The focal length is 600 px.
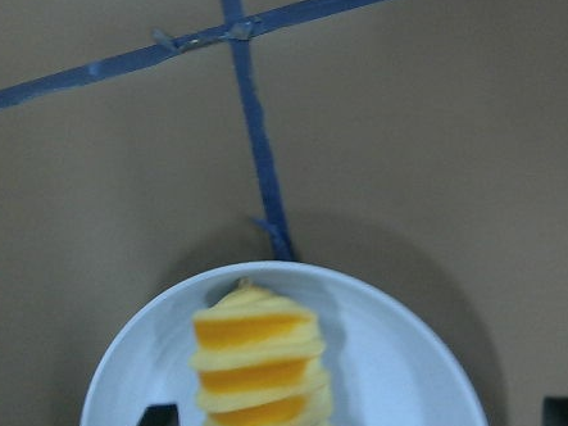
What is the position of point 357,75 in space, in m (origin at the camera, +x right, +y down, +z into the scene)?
(0.035, -0.066, 0.282)

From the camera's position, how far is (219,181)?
303 mm

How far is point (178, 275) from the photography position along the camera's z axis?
0.31 meters

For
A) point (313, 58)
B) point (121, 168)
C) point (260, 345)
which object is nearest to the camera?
point (260, 345)

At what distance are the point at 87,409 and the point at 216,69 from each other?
0.18 m

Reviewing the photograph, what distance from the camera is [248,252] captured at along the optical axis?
30.3 centimetres

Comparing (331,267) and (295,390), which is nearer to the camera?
(295,390)

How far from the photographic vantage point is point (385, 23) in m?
0.28

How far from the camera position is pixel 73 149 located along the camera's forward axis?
1.043 feet

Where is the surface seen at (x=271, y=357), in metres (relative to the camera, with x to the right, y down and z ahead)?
(-0.005, 0.063, 0.261)

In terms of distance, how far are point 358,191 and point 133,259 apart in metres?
0.12

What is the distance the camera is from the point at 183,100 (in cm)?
30.2

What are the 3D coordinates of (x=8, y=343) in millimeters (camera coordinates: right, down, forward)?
(-152, 72, 339)

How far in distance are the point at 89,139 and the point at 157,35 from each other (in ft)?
0.21

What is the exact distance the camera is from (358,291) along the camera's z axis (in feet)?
0.87

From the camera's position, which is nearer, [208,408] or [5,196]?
[208,408]

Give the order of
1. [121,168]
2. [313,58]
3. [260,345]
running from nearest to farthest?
[260,345]
[313,58]
[121,168]

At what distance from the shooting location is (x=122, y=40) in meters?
0.31

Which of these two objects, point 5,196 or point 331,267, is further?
point 5,196

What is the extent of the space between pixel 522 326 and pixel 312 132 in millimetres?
136

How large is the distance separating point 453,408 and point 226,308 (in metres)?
0.11

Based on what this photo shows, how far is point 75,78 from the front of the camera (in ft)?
1.03

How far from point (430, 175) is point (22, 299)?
0.23 metres
